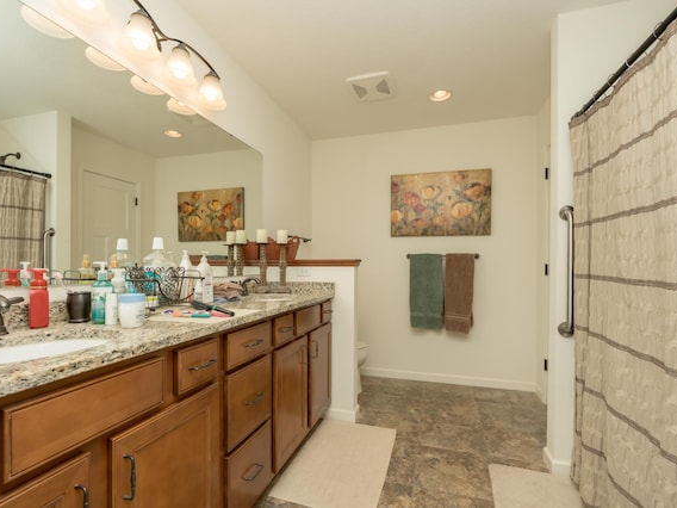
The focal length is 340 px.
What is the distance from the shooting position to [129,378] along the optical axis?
32.0 inches

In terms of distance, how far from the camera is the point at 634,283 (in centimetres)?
122

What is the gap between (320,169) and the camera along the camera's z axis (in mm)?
3467

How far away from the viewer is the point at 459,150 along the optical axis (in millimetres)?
3089

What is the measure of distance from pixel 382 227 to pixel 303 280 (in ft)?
3.95

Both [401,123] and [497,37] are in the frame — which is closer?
[497,37]

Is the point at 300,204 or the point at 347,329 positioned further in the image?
the point at 300,204

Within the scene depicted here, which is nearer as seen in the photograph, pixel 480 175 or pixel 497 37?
pixel 497 37

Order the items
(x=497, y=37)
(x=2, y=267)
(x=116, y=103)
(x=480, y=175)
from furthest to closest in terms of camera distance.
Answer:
(x=480, y=175)
(x=497, y=37)
(x=116, y=103)
(x=2, y=267)

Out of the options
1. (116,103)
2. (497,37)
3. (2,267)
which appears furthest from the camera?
(497,37)

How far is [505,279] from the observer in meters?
2.98

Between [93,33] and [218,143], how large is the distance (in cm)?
78

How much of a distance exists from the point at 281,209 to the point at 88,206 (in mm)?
1564

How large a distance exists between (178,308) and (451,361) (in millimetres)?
2445

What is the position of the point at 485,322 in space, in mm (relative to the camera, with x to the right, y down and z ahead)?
(1291, 603, 3020)

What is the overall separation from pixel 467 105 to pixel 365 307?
1.95 metres

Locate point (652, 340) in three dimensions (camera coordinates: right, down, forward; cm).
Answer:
(101, 28, 112)

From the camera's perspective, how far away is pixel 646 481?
113 centimetres

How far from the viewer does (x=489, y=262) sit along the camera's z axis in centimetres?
301

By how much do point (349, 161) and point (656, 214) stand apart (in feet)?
8.42

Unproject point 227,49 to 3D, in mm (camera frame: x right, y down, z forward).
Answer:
(-668, -1221, 2017)

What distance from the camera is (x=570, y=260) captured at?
5.66 ft

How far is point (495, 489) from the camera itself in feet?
5.35
